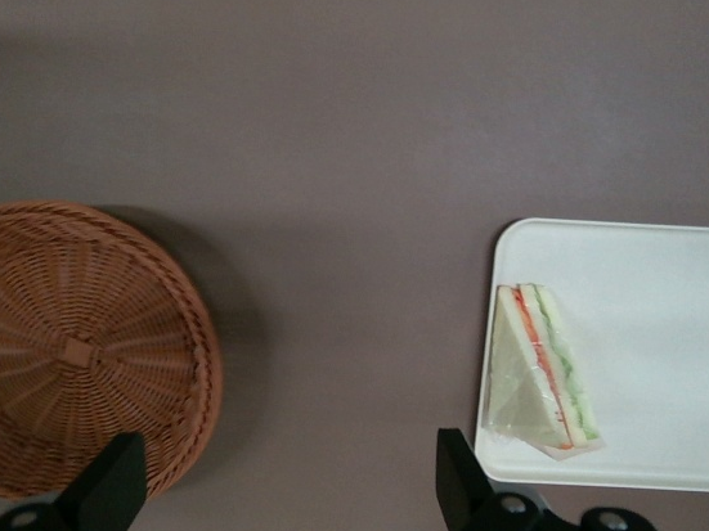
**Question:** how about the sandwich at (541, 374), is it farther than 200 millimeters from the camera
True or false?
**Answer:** true

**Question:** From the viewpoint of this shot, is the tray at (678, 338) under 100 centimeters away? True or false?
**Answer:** true

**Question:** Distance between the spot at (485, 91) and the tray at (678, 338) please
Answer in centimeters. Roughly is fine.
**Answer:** 30 centimeters

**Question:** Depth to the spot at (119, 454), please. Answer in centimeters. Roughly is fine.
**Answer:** 13 centimeters

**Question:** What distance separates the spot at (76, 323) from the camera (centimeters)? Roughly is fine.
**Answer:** 47 centimeters

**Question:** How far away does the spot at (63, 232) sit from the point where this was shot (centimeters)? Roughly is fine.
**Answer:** 44 centimeters

